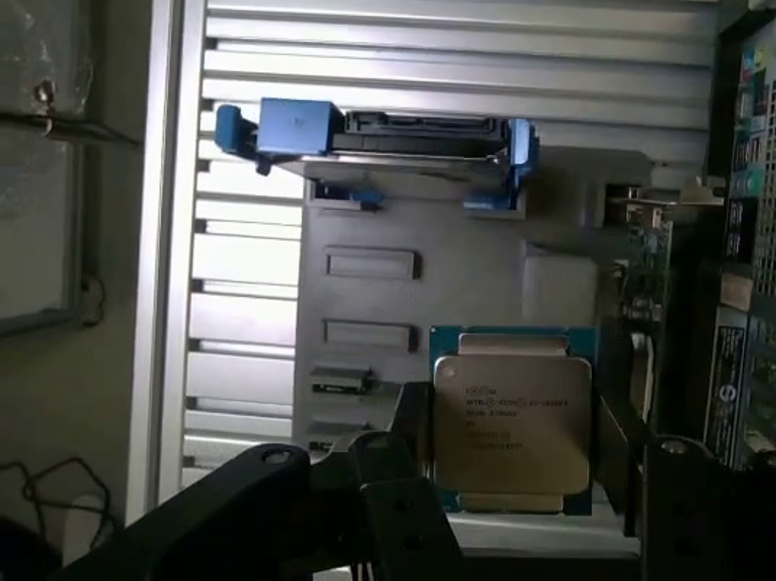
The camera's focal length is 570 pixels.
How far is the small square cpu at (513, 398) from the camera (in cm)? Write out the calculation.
Physical size ≈ 4.4 cm
Edges: (513, 328), (513, 510)
Size in the image = 510 - 328 = 182 px
Distance from the camera = focal length * physical size / size in the image = 570 * 4.4 / 182 = 13.8 cm
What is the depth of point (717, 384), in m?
0.344
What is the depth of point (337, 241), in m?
0.364
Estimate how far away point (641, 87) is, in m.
0.359
